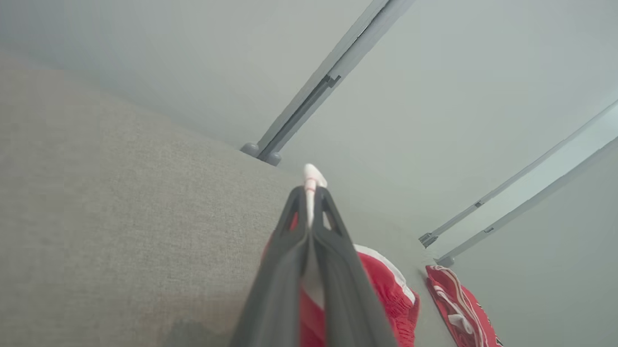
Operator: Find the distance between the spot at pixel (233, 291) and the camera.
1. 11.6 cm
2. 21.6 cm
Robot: 2. 21.6 cm
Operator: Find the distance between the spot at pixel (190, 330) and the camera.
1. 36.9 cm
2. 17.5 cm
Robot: 2. 17.5 cm
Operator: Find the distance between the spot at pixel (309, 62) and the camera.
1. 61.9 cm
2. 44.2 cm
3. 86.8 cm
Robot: 1. 61.9 cm
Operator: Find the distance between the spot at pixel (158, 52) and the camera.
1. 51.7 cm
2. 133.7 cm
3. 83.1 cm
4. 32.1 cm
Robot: 1. 51.7 cm
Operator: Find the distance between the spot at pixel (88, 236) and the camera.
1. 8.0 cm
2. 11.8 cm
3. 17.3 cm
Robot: 3. 17.3 cm
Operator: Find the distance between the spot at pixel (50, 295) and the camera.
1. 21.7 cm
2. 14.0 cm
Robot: 2. 14.0 cm
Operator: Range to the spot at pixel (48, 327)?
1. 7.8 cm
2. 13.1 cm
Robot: 2. 13.1 cm
